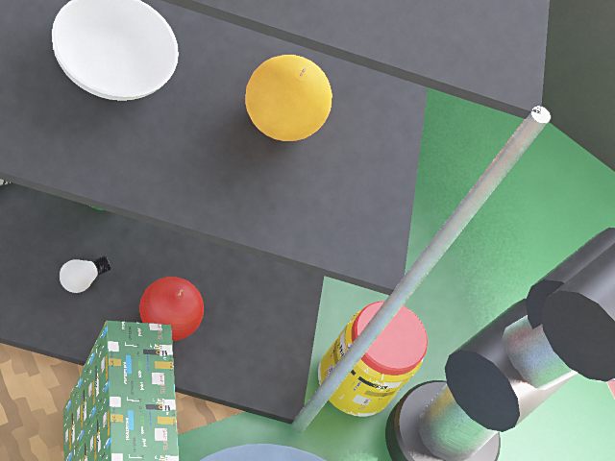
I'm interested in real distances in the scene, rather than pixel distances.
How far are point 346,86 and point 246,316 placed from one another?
0.309 meters

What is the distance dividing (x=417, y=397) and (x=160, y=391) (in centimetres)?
37.6

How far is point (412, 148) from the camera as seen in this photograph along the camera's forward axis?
1594mm

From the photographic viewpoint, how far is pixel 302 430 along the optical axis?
5.721ft

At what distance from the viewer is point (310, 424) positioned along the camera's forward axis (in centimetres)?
175.7

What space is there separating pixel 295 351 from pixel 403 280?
1.061 ft

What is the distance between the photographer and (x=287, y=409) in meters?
1.745

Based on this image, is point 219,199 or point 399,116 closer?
point 219,199

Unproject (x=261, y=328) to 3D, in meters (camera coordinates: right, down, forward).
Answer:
(-0.049, 0.105, 1.784)

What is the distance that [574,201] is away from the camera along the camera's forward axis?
2028 millimetres

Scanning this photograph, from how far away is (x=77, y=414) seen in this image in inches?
63.09

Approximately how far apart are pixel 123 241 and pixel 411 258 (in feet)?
1.111

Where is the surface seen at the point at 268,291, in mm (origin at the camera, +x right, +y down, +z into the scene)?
(-42, 66, 1810)

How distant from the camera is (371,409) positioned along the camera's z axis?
1.763m

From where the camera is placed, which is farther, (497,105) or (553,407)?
(553,407)

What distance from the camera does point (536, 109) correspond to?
1272 mm

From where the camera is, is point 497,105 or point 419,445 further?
point 419,445
